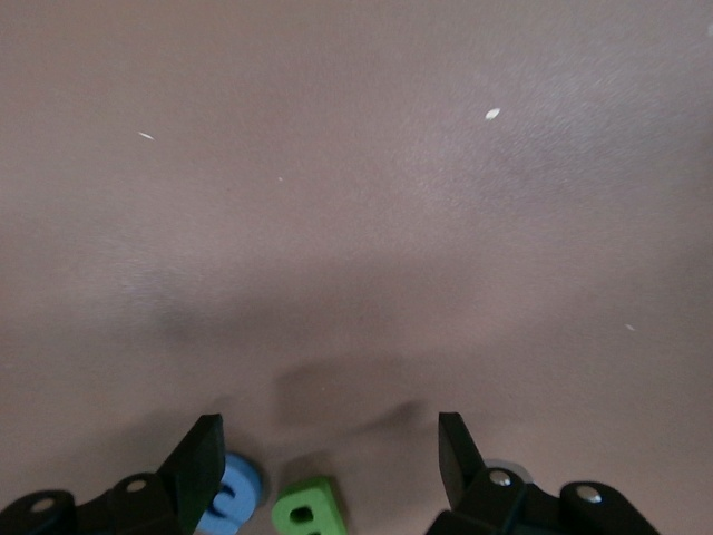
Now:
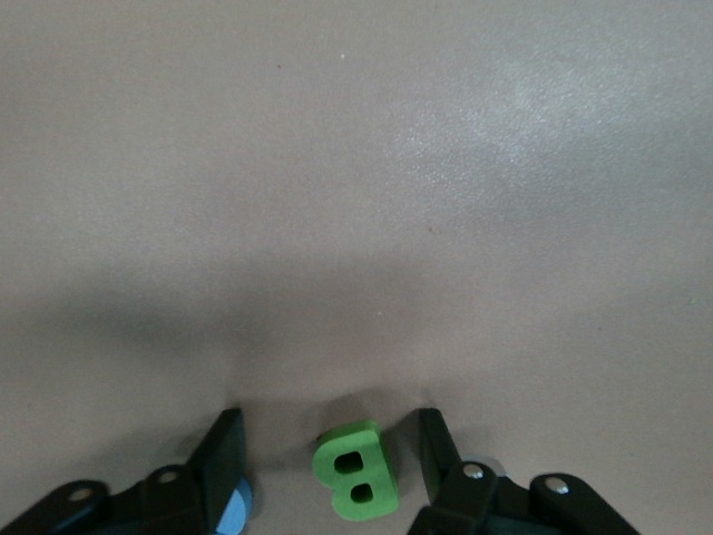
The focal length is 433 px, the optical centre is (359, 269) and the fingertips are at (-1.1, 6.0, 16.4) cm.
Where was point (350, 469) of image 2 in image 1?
[303, 519]
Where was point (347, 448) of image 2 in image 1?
[300, 502]
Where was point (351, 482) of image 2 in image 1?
[305, 529]
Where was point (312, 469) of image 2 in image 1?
[274, 518]
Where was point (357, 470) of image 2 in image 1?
[308, 521]
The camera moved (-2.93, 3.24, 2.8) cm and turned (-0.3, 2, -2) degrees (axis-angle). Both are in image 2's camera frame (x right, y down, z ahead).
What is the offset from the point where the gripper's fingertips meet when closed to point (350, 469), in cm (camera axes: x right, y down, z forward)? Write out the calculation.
In image 1: (303, 519)
Lens distortion: small
Corrected for the turn = (303, 519) rotated by (0.3, -2, 2) degrees = (279, 515)
Shift in x = 279 − 350 = -71 px
Pixels from centre = 279 − 359 = -80 px
Depth = (focal length × move right − pixels from centre × move ahead) / shift = (433 × (-2.93) − (-80) × 2.8) / (-71) = (-1268.69 − (-224)) / (-71) = -1044.69 / (-71) = 14.7 cm
Right of the camera = (x − centre x) × depth / focal length = (350 − 359) × 14.7 / 433 = -0.3 cm
Down from the camera = (y − centre y) × depth / focal length = (469 − 269) × 14.7 / 433 = 6.8 cm
From the fingertips = (right, down, depth) − fingertips = (-0.3, 6.8, 14.7) − (-1.1, 6.0, 16.4) = (0.8, 0.8, -1.7) cm
Between the fingers? yes
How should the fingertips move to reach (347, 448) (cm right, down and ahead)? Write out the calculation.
In image 1: (300, 502)
Lens distortion: small
Corrected for the turn = (300, 502) rotated by (0.3, -2, 2) degrees = (277, 498)
Shift in x = 277 − 347 = -70 px
Pixels from centre = 277 − 359 = -82 px
Depth = (focal length × move right − pixels from centre × move ahead) / shift = (433 × (-2.93) − (-82) × 2.8) / (-70) = (-1268.69 − (-229.6)) / (-70) = -1039.09 / (-70) = 14.8 cm
Right of the camera = (x − centre x) × depth / focal length = (347 − 359) × 14.8 / 433 = -0.4 cm
Down from the camera = (y − centre y) × depth / focal length = (448 − 269) × 14.8 / 433 = 6.1 cm
From the fingertips = (right, down, depth) − fingertips = (-0.4, 6.1, 14.8) − (-1.1, 6.0, 16.4) = (0.7, 0.1, -1.6) cm
Between the fingers? yes
